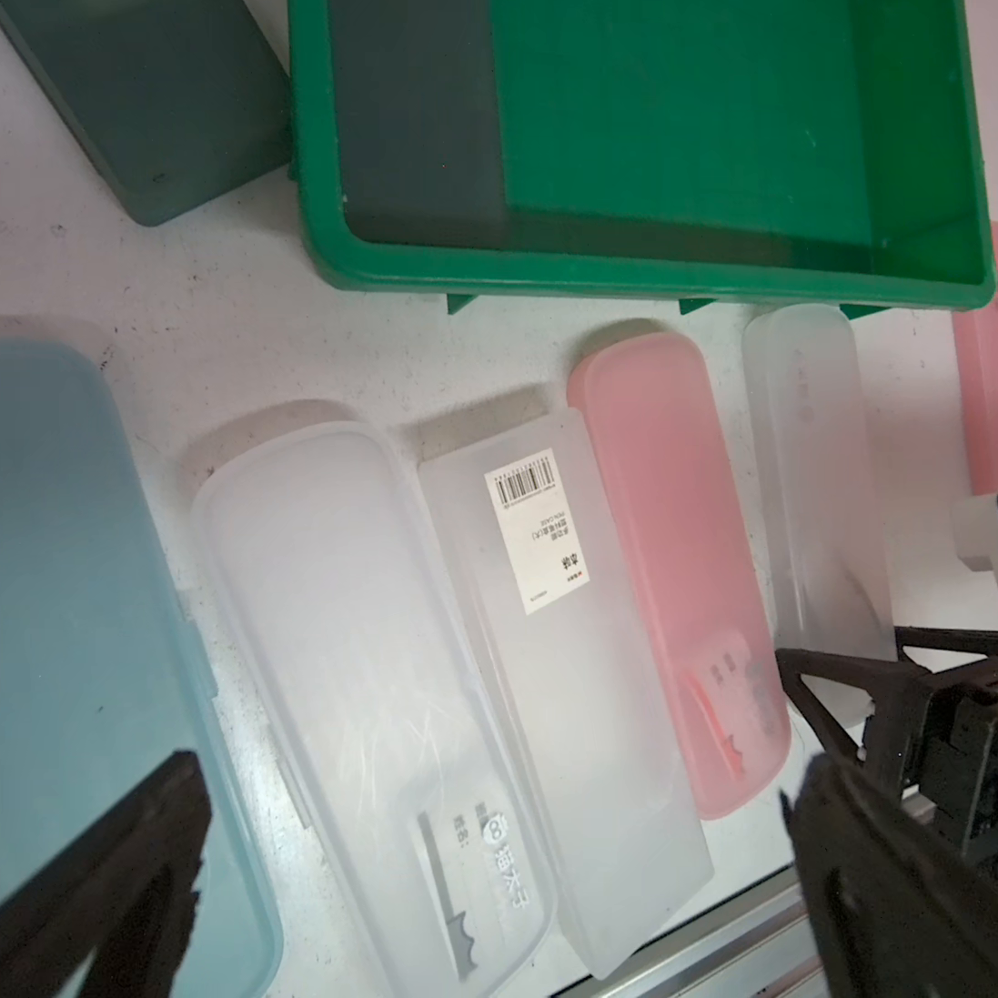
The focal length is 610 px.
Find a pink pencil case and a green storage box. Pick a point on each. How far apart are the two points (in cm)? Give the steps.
Pink pencil case: at (638, 389), depth: about 28.3 cm
Green storage box: at (614, 101), depth: about 30.2 cm
Gap in the image plane: about 13.5 cm
Depth gap = 30.2 - 28.3 = 1.9 cm
Total distance = sqrt(gap in the image plane^2 + depth gap^2) = sqrt(13.5^2 + 1.9^2) = 13.6 cm
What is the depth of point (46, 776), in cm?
17.8
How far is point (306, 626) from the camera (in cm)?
21.3
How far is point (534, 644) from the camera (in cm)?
24.4
